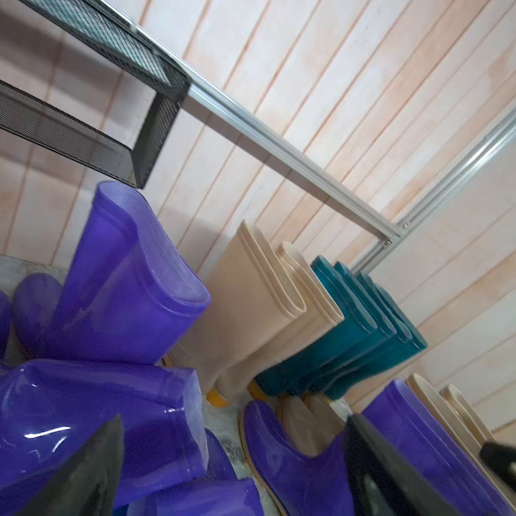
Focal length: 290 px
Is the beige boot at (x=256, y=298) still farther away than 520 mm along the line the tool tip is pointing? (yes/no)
no
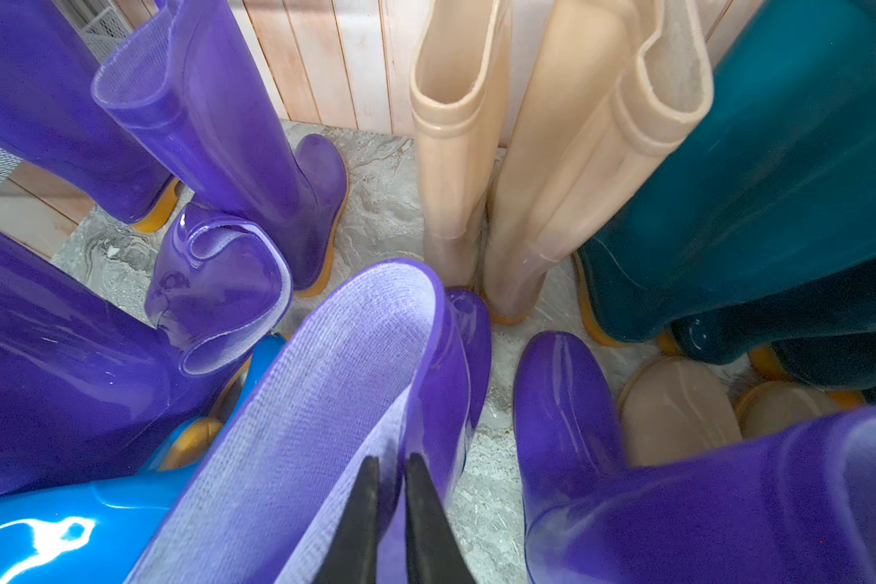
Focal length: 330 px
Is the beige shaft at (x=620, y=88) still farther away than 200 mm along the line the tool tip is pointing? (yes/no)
no
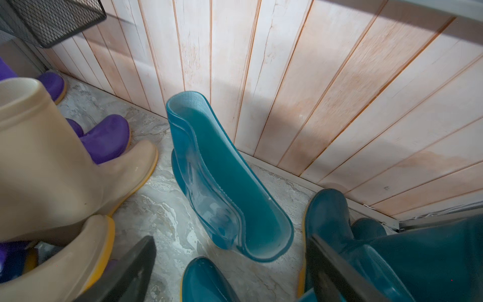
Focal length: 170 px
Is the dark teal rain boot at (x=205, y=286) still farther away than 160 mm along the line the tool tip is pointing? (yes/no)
no
